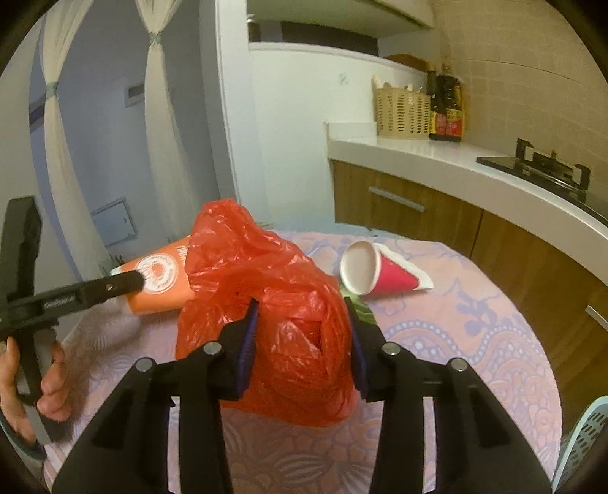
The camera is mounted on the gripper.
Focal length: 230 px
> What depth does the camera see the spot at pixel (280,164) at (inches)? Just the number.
20.1
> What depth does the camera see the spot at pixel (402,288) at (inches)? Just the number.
8.0
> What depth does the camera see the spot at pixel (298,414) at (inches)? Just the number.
3.9
